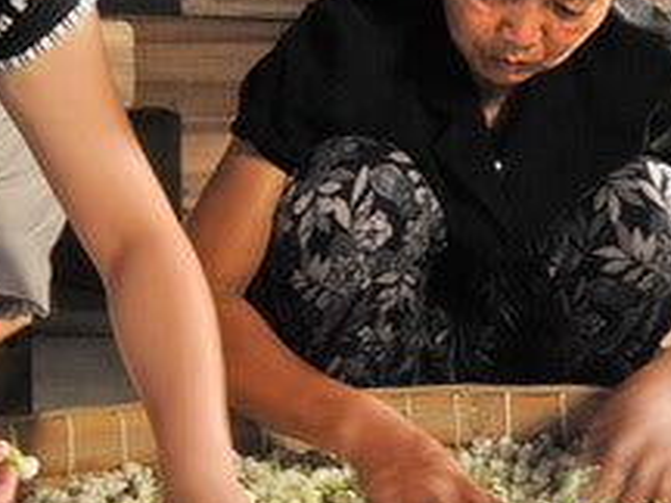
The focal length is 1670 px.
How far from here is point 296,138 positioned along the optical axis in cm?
177

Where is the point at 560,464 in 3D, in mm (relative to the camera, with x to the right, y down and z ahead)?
(224, 211, 1638)

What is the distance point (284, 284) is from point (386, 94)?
0.23 metres

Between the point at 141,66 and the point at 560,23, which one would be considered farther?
the point at 141,66

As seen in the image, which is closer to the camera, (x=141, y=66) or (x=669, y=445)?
(x=669, y=445)

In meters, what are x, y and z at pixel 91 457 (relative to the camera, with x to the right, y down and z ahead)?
(-0.24, 0.21, 1.67)

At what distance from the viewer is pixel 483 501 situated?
1429 millimetres

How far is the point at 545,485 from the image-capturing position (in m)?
1.62

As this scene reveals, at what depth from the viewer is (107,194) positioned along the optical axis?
1.43 metres

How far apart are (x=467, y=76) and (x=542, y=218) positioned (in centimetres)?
17

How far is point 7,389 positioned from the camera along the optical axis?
7.71 feet

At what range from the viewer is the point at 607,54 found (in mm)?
1784

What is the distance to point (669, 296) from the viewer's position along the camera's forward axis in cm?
184

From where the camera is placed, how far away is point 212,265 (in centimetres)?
173

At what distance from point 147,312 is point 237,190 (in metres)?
0.43

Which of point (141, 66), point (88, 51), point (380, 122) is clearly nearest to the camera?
point (88, 51)

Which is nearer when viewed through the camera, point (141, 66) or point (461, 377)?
point (461, 377)

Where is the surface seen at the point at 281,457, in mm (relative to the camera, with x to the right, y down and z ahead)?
(-57, 216, 1736)

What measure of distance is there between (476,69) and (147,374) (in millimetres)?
555

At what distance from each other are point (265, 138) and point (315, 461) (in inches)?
13.5

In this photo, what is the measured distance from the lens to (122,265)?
4.58 feet

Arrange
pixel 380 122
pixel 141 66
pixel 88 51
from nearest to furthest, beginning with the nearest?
pixel 88 51, pixel 380 122, pixel 141 66

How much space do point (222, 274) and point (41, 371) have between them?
61.3 inches
